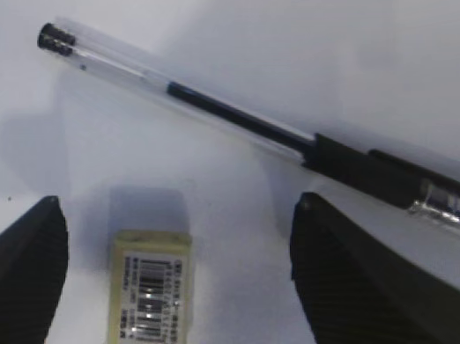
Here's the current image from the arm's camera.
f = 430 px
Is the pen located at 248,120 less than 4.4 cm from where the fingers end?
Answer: Yes.
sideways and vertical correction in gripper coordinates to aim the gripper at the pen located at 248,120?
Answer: 2.1 cm to the right, then 2.1 cm up.
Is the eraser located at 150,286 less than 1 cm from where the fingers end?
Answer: No.
